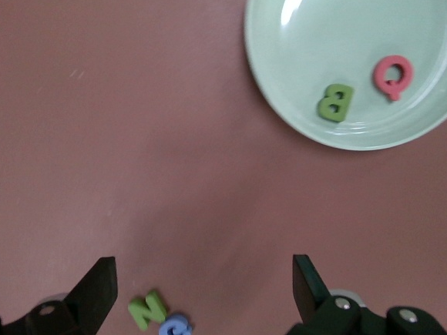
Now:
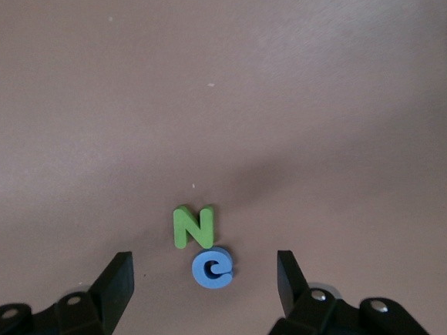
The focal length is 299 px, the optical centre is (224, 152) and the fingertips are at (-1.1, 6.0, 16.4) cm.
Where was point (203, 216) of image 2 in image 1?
[149, 301]
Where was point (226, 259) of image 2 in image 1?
[180, 324]
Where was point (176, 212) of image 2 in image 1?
[130, 308]
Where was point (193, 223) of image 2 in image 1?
[145, 310]
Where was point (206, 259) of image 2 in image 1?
[167, 329]
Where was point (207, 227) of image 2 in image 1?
[155, 308]
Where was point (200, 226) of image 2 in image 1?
[150, 309]
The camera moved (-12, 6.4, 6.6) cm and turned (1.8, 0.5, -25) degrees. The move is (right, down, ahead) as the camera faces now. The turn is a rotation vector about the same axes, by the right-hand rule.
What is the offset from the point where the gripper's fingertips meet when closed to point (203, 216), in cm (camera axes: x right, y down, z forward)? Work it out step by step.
Same point in image 1: (149, 301)
Lens distortion: small
With the camera's turn undone = (149, 301) rotated by (-1.8, -0.5, 25) degrees = (86, 266)
Disparity in x = 86 - 203 = -117 px
Pixels from centre = 86 - 224 = -138 px
Depth = (focal length * move right - pixels from centre * move ahead) / disparity = (299 * (-12) - (-138) * 6.6) / (-117) = (-3588 - (-910.8)) / (-117) = -2677.2 / (-117) = 22.9 cm
Right of the camera = (x - centre x) * depth / focal length = (203 - 224) * 22.9 / 299 = -1.6 cm
Down from the camera = (y - centre y) * depth / focal length = (216 - 152) * 22.9 / 299 = 4.9 cm
From the fingertips = (right, down, depth) - fingertips = (-1.6, 4.9, 22.9) - (-1.1, 6.0, 16.4) = (-0.5, -1.1, 6.5) cm
Between the fingers? no
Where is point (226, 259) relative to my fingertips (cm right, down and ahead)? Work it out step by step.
Same point in image 1: (180, 324)
Lens distortion: small
With the camera's turn undone = (180, 324) rotated by (-1.8, -0.5, 25) degrees = (105, 301)
Disparity in x = 105 - 226 = -121 px
Pixels from centre = 105 - 224 = -119 px
Depth = (focal length * move right - pixels from centre * move ahead) / disparity = (299 * (-12) - (-119) * 6.6) / (-121) = (-3588 - (-785.4)) / (-121) = -2802.6 / (-121) = 23.2 cm
Right of the camera = (x - centre x) * depth / focal length = (226 - 224) * 23.2 / 299 = 0.2 cm
Down from the camera = (y - centre y) * depth / focal length = (259 - 152) * 23.2 / 299 = 8.3 cm
From the fingertips = (right, down, depth) - fingertips = (0.2, 8.3, 23.2) - (-1.1, 6.0, 16.4) = (1.3, 2.3, 6.8) cm
Between the fingers? no
